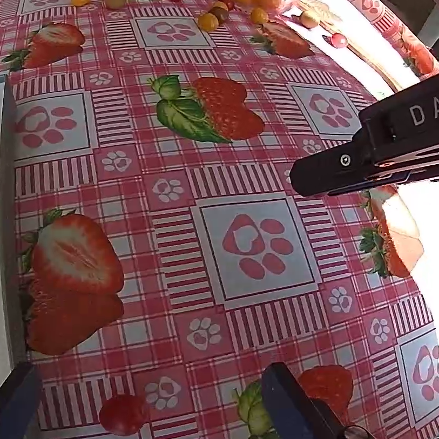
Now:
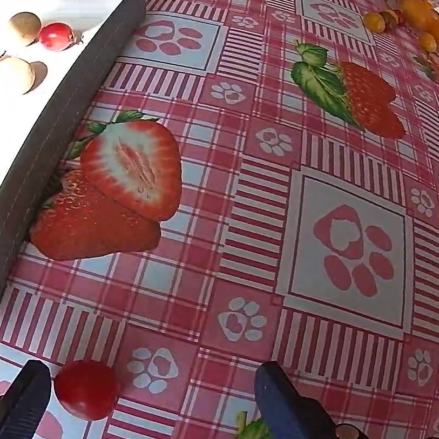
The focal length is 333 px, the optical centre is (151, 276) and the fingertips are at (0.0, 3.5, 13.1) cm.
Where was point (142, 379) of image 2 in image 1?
[160, 403]
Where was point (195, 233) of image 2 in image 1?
[144, 290]
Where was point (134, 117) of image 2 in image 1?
[55, 216]
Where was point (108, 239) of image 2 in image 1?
[87, 323]
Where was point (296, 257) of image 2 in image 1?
[219, 272]
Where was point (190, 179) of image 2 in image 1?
[122, 250]
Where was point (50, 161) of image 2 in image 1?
[16, 284]
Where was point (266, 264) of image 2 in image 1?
[201, 288]
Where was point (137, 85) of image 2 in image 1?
[43, 185]
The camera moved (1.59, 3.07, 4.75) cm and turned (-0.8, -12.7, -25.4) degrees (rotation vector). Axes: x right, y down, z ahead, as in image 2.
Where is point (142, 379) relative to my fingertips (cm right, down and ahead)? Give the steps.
In image 1: (160, 403)
Lens distortion: too large to triangulate
Depth ≈ 12.5 cm
Right of the camera = (x − centre x) × depth / focal length = (142 − 151) × 12.5 / 333 = -0.3 cm
Down from the camera = (y − centre y) × depth / focal length = (379 − 276) × 12.5 / 333 = 3.9 cm
Offset = (right, down, depth) − fingertips = (-0.3, 3.9, 12.5) − (0.0, 3.5, 13.1) = (-0.3, 0.4, -0.6) cm
Between the fingers? yes
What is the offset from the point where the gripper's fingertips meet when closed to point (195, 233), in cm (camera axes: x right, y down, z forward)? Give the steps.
In image 1: (144, 290)
Lens distortion: small
With the camera's turn undone = (144, 290) rotated by (0.8, 12.7, 25.4) degrees = (212, 298)
Parallax in y = 298 − 233 = 65 px
Pixels from centre = 298 − 276 = 22 px
Depth = (focal length × move down − pixels from centre × move ahead) / parallax = (333 × 3.07 − 22 × 4.75) / 65 = (1022.31 − 104.5) / 65 = 917.81 / 65 = 14.1 cm
Right of the camera = (x − centre x) × depth / focal length = (195 − 151) × 14.1 / 333 = 1.9 cm
Down from the camera = (y − centre y) × depth / focal length = (233 − 276) × 14.1 / 333 = -1.8 cm
Offset = (right, down, depth) − fingertips = (1.9, -1.8, 14.1) − (0.0, 3.5, 13.1) = (1.9, -5.3, 1.0) cm
Between the fingers? no
